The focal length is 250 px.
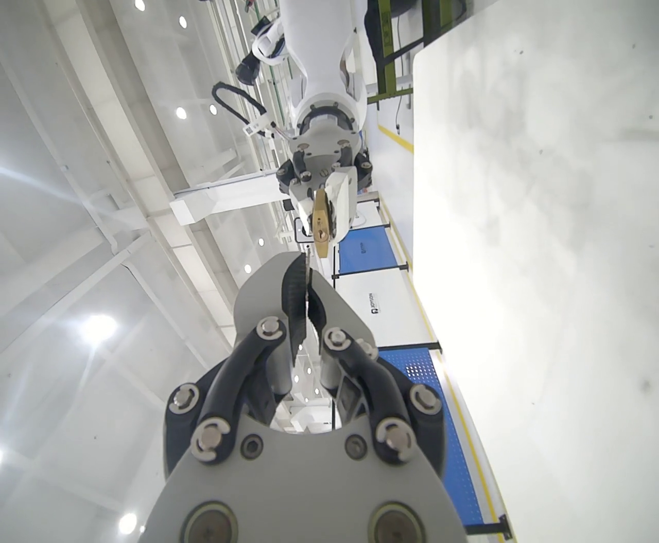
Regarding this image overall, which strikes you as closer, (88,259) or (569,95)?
(569,95)

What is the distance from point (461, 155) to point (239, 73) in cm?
253.6

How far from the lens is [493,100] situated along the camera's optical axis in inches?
10.40

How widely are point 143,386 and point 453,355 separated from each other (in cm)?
345.0

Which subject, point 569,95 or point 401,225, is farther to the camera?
point 401,225

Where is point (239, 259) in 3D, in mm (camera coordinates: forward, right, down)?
(4909, -1438, -289)

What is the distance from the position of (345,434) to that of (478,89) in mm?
411

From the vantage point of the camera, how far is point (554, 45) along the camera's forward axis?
167mm

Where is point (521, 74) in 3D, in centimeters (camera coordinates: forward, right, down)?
(21.3, 20.0, -19.0)

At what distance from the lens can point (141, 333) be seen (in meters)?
2.879

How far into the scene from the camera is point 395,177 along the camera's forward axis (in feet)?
12.363

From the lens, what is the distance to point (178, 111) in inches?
148.26

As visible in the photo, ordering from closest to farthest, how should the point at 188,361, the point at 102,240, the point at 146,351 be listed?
the point at 102,240 < the point at 146,351 < the point at 188,361

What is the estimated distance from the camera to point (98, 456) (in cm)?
224.1

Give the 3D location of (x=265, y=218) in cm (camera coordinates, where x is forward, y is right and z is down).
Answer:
(568.4, -107.1, -129.7)

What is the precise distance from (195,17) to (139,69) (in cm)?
181.6

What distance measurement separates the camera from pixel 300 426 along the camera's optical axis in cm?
567.7

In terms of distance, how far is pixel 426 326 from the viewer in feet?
8.959

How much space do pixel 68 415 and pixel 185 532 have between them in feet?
10.662

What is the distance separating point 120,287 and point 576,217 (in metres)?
3.437

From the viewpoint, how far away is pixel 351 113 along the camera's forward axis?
10.76 inches

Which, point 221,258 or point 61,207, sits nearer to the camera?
point 61,207

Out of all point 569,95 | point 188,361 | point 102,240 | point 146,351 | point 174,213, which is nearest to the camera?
point 569,95
